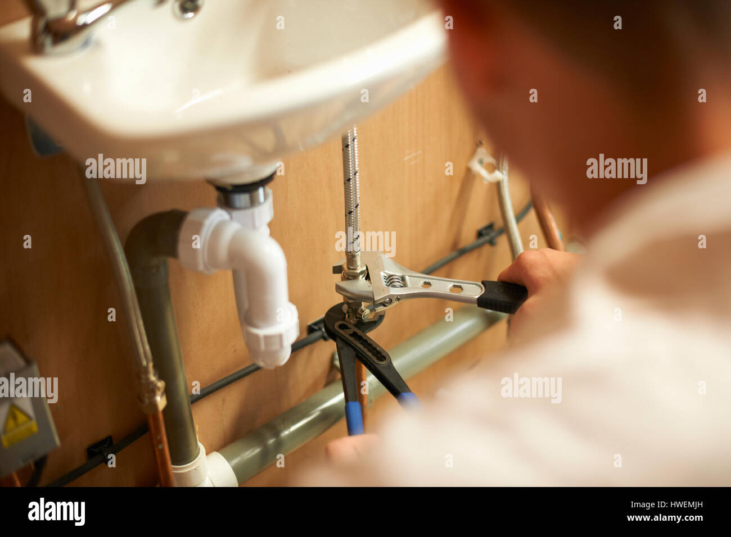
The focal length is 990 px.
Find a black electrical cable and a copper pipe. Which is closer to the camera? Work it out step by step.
Black electrical cable: at (255, 369), depth ≈ 109.0 cm
Copper pipe: at (160, 447), depth ≈ 96.0 cm
Depths: 96.0 < 109.0
Closer to the camera: copper pipe
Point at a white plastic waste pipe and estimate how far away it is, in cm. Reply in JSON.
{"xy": [251, 283], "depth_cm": 84.4}
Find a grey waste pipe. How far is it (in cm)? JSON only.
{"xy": [333, 394], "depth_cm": 114.2}
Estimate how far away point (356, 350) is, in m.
0.997
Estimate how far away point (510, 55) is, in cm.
56.4
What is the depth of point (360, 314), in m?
1.026
